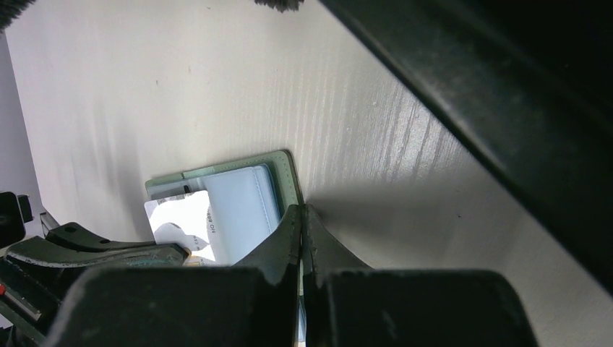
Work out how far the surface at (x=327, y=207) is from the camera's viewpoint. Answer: Looking through the camera, the surface at (x=327, y=207) is about 145 mm away.
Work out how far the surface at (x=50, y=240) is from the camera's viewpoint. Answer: Looking through the camera, the surface at (x=50, y=240) is about 234 mm away.
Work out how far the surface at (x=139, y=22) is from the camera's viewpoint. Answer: Looking through the camera, the surface at (x=139, y=22) is about 217 mm away.
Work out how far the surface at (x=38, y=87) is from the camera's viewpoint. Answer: Looking through the camera, the surface at (x=38, y=87) is about 410 mm away.
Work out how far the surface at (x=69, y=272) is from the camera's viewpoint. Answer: Looking through the camera, the surface at (x=69, y=272) is about 214 mm away.
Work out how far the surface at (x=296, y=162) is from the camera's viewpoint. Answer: Looking through the camera, the surface at (x=296, y=162) is about 152 mm away.
